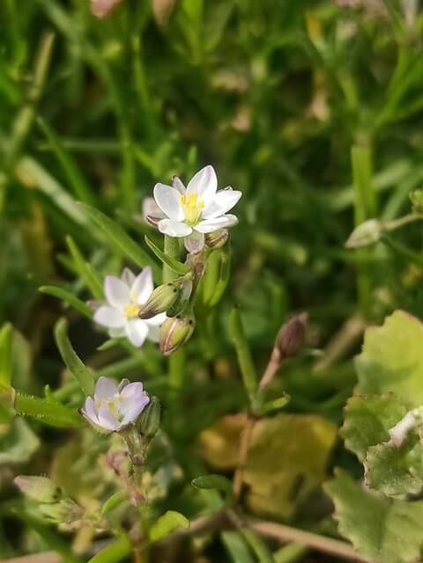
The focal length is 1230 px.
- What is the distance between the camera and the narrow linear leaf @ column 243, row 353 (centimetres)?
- Around 15.1 cm.
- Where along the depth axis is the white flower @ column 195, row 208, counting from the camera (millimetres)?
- Around 139 mm.
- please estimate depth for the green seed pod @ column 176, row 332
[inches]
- Around 5.4 in.
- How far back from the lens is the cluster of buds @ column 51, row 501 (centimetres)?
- Around 14.4 cm.
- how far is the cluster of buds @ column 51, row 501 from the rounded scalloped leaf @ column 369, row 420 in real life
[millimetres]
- Around 40 mm.
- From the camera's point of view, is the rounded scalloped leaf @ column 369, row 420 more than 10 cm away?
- Yes.
